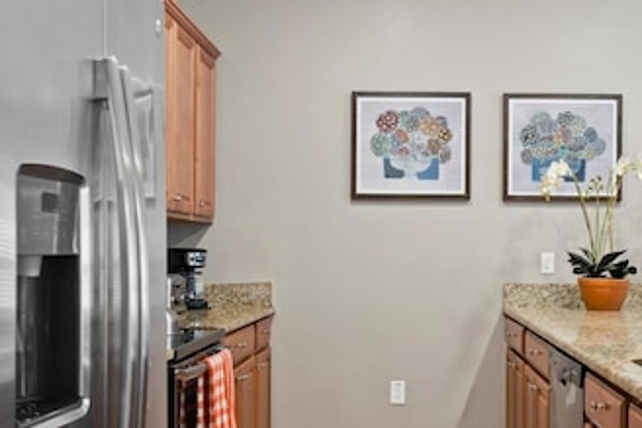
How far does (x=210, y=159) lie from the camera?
13.5 feet

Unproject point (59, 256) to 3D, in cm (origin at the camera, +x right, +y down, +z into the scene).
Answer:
(-39, 7, 122)

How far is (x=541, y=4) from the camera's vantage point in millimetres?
4105

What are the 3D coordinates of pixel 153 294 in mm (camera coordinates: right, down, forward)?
(-315, 155, 1527)

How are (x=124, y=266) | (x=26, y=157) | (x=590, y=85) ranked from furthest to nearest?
(x=590, y=85), (x=124, y=266), (x=26, y=157)

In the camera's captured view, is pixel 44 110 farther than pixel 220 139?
No

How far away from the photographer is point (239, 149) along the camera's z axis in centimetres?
422

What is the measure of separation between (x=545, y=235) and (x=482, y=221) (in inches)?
13.7

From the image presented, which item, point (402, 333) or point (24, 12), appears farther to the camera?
point (402, 333)

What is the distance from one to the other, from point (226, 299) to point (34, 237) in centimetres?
307

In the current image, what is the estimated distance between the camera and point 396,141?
4134 millimetres

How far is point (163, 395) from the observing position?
158 centimetres

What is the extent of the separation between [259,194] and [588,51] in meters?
1.93

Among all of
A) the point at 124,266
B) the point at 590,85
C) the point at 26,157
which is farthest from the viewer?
the point at 590,85

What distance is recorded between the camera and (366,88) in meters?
4.18

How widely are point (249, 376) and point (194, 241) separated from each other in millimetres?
932

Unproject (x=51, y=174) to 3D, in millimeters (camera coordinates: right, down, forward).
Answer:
(-368, -52, 1140)

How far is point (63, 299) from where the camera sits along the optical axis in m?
1.22

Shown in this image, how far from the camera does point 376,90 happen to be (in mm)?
4170

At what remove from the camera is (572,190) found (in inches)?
158

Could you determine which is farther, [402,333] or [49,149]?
[402,333]

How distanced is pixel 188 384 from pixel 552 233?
233cm

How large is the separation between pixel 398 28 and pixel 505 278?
1.46m
